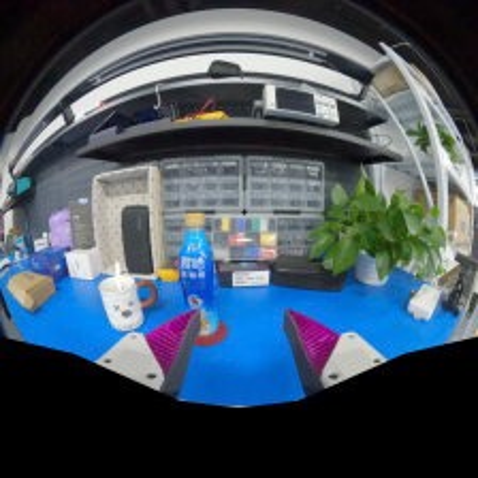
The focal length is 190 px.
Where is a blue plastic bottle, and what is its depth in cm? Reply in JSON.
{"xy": [197, 265], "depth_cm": 26.8}
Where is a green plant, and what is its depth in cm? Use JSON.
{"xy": [397, 233], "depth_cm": 30.1}
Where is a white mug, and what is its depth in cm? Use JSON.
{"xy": [122, 308], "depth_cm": 27.0}
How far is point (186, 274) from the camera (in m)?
0.270
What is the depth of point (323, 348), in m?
0.083
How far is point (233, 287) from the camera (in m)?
0.511
